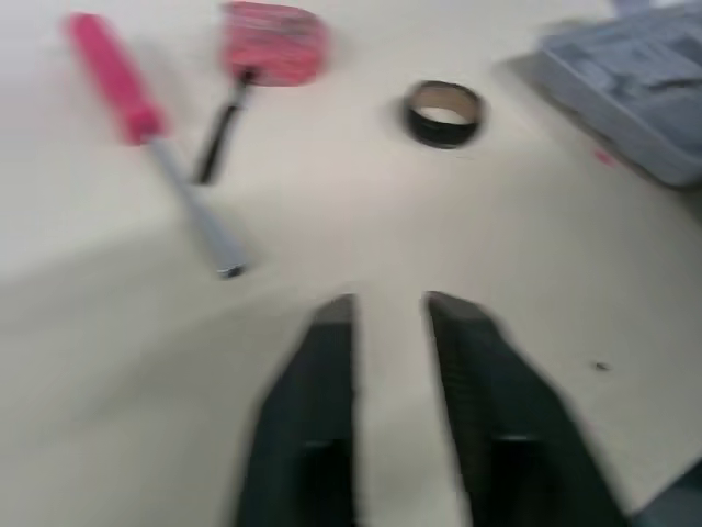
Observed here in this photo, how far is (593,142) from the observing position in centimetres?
22.7

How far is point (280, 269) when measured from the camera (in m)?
0.16

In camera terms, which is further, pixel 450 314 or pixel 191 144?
pixel 191 144

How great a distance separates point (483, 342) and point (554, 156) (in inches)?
6.91

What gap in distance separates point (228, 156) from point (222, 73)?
62mm

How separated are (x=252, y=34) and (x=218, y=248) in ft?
0.41

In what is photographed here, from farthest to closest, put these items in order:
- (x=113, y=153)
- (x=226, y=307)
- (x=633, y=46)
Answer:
(x=633, y=46) > (x=113, y=153) > (x=226, y=307)

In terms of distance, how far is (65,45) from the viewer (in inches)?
8.42

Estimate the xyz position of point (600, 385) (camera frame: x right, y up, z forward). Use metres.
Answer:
(0.087, -0.044, 0.151)

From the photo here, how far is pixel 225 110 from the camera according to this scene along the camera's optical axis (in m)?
0.21

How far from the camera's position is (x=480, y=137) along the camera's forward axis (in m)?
0.22

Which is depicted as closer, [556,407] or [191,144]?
[556,407]

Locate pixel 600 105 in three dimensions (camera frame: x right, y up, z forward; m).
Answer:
(0.131, 0.083, 0.228)

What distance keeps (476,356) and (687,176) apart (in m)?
0.20

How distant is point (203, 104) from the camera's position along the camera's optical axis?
20.6 centimetres

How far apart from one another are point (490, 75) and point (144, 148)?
0.19m

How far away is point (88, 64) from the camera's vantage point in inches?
8.04

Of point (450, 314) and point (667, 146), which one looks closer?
point (450, 314)

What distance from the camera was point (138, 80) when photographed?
0.618 ft

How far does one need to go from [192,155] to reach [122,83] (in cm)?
4.7

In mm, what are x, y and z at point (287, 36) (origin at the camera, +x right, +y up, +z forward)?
(-33, 113, 215)

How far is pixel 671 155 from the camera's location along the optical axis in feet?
0.68

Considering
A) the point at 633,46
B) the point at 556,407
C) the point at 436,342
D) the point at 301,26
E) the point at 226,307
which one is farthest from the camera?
the point at 633,46
